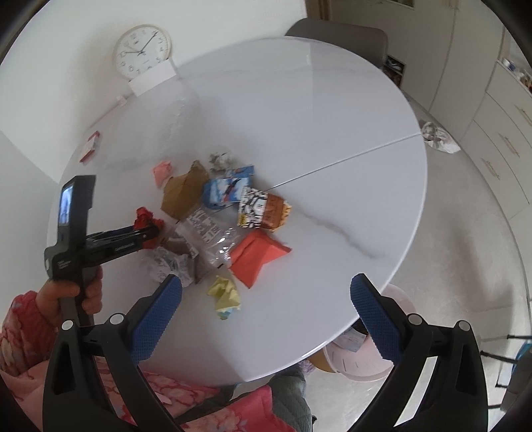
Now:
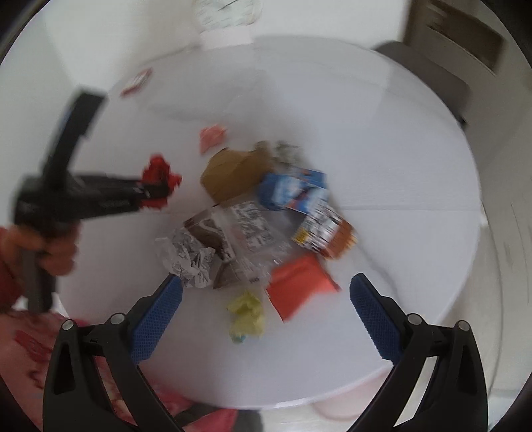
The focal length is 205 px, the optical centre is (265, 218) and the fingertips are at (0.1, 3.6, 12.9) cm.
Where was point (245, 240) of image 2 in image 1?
[201, 238]
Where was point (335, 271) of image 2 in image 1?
[283, 237]
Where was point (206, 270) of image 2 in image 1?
[185, 272]
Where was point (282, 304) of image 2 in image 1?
[244, 275]
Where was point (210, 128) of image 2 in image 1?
[158, 165]
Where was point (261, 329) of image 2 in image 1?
[237, 302]
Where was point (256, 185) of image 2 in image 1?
[201, 195]
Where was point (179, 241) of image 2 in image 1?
[158, 256]
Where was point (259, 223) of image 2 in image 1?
[208, 221]
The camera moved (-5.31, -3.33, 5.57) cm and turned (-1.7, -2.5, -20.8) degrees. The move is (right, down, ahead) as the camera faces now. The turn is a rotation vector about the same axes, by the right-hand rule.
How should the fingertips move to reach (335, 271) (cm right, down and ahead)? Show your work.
Same point in image 1: (283, 237)
Lens distortion: too large to triangulate
Depth ≈ 21.9 cm
Right of the camera ≈ 8.1 cm
Down from the camera ≈ 6.1 cm
Offset = (right, down, depth) − fingertips = (8.1, 6.1, 21.9) − (0.1, 3.6, 12.9) = (8.0, 2.5, 9.0) cm
Would closing now pinch that exact spot? no
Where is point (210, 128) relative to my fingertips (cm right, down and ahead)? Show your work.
Same point in image 1: (158, 165)
Lens distortion: too large to triangulate
Depth ≈ 30.4 cm
Right of the camera ≈ -9.0 cm
Down from the camera ≈ -14.7 cm
Offset = (right, down, depth) − fingertips = (-9.0, -14.7, 30.4) − (0.1, 3.6, 12.9) = (-9.1, -18.3, 17.5) cm
Would closing now pinch that exact spot? no
